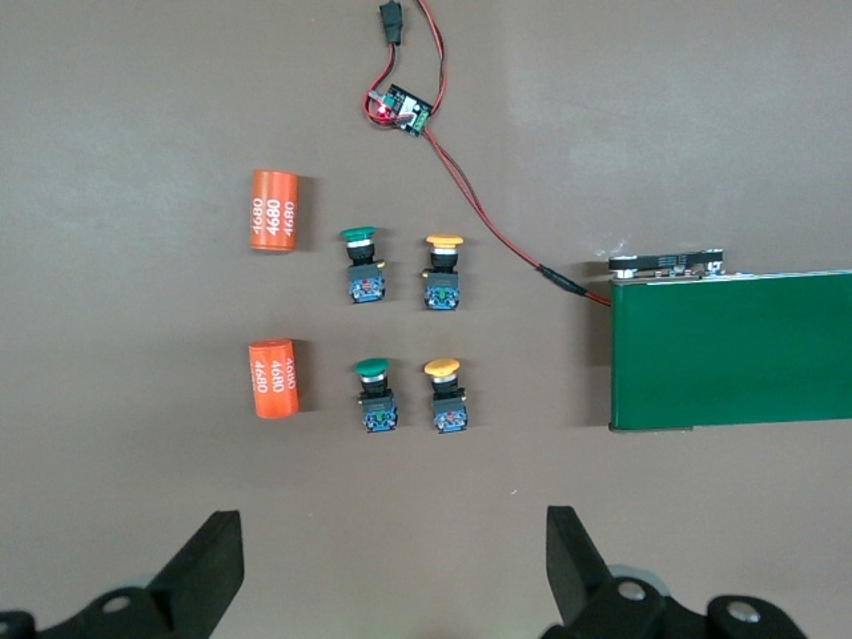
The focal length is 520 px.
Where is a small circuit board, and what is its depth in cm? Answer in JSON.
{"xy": [406, 107], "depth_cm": 52.7}
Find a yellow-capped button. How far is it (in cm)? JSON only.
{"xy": [439, 369], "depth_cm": 56.1}
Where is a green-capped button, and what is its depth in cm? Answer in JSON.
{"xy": [374, 366], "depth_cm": 56.6}
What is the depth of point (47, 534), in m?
0.639
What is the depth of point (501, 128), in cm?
54.0
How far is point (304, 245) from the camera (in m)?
0.569
